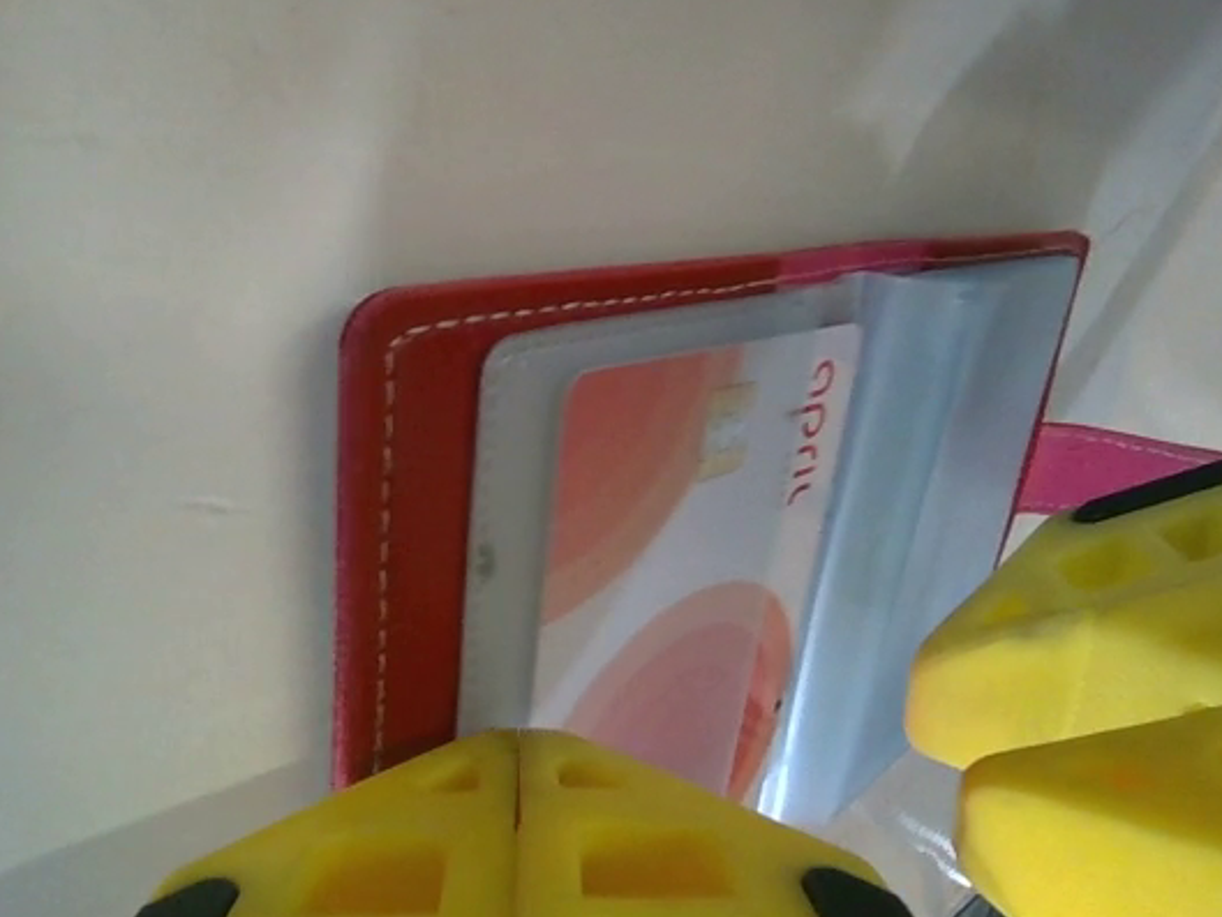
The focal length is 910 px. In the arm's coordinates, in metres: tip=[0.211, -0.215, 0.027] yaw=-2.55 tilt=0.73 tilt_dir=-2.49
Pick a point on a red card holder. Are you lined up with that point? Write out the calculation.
Red card holder: pixel (414, 347)
Where the gripper would land if lowered vertically: (450, 721)
Error right in the picture: about -0.006 m
Error up in the picture: about 0.046 m
Picture right, in the arm's axes = (cos(yaw), sin(yaw)) = (cos(-2.55), sin(-2.55)) = (-0.830, -0.558)
Picture up, in the arm's axes = (-sin(yaw), cos(yaw)) = (0.558, -0.830)
Move = error right * picture right + error up * picture up = -0.006 * (-0.830, -0.558) + 0.046 * (0.558, -0.830) = (0.031, -0.035) m
Goal = tip + move = (0.211, -0.215) + (0.031, -0.035) = (0.242, -0.250) m
Distance to move = sqrt(0.031^2 + (-0.035)^2) = 0.047 m
Lined up (within 0.02 m)? 0.047 >= 0.02, so no
